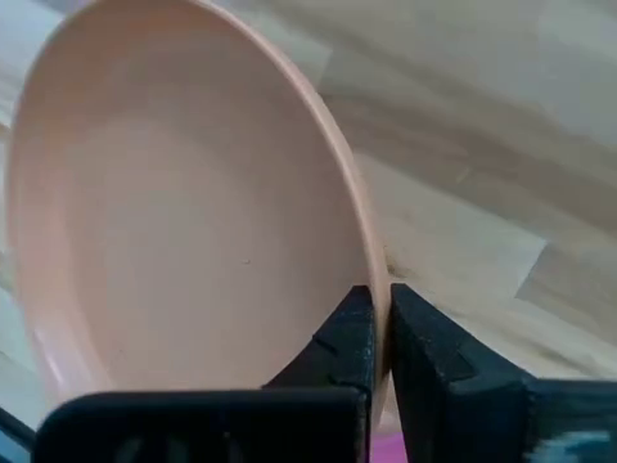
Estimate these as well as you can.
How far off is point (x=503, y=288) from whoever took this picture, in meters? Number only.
0.213
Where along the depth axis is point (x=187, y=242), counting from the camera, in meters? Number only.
0.160
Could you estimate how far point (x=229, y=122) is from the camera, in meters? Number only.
0.138
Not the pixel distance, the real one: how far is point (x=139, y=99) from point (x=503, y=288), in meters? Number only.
0.191
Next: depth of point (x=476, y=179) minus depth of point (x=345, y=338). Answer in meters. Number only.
0.135
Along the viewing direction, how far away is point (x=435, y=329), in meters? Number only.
0.077
